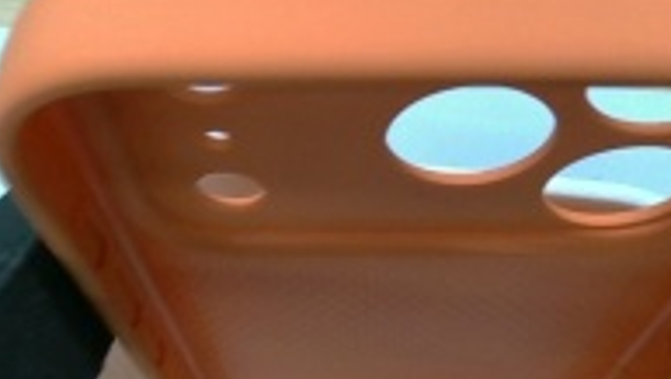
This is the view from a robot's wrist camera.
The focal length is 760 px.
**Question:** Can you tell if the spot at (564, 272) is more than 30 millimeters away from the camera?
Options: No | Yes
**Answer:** Yes

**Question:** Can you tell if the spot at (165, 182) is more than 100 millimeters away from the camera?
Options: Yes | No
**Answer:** No

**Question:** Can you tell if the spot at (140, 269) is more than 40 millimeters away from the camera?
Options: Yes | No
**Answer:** Yes

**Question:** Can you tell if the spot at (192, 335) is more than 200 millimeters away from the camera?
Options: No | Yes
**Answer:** No

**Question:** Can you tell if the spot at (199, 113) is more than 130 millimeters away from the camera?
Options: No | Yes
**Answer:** No

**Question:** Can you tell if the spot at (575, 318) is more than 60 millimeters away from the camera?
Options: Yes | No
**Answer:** Yes

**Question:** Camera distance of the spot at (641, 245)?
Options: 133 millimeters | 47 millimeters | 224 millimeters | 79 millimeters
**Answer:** 79 millimeters

